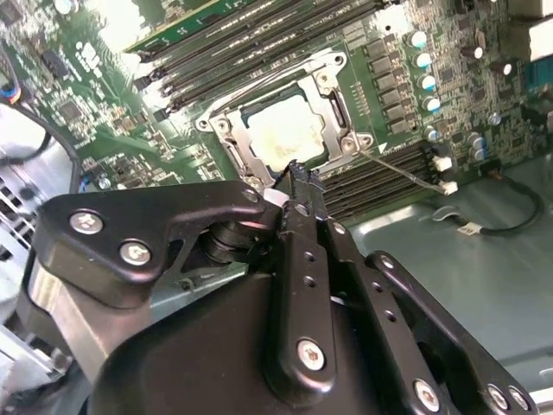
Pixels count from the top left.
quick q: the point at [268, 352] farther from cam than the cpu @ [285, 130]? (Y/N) N.
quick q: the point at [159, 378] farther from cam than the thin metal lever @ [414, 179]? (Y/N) N.
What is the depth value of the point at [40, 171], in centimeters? About 25.6 cm.
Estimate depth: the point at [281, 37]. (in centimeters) About 19.7 cm.
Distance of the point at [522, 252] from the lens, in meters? About 0.189 m.
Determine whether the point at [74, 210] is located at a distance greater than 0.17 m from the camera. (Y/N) N.
